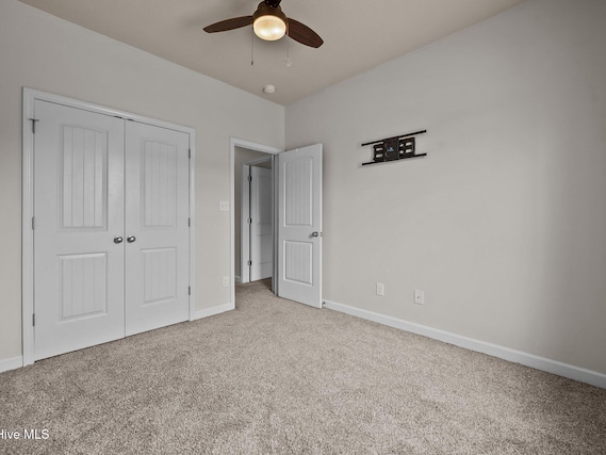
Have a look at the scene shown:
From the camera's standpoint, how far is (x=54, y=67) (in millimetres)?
2299

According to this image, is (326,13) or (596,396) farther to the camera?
(326,13)

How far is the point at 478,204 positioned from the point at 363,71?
6.25 ft

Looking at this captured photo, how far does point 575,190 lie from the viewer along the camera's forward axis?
6.83 feet

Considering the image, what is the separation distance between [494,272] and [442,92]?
1.65 meters

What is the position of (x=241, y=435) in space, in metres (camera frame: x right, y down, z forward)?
(-0.32, 1.06, 1.47)

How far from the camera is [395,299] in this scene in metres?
3.05

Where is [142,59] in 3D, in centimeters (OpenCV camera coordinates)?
(-158, -165, 280)

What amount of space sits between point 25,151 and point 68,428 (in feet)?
6.44

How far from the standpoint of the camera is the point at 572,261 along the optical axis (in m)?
2.10

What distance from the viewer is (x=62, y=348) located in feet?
7.63

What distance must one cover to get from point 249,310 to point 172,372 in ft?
4.84

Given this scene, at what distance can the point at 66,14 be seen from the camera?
2268mm

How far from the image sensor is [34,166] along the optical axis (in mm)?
2184

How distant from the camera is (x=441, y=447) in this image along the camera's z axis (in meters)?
1.43

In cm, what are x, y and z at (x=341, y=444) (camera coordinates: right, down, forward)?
(18, 106, 143)

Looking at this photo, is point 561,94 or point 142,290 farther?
point 142,290

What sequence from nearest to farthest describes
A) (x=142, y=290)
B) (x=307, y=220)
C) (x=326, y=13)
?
(x=326, y=13) < (x=142, y=290) < (x=307, y=220)

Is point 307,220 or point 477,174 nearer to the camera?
point 477,174

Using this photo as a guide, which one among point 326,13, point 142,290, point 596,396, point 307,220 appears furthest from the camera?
point 307,220

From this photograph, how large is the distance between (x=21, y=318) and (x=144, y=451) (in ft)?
5.42

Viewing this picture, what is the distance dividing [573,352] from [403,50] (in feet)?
9.39

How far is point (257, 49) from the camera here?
2780mm
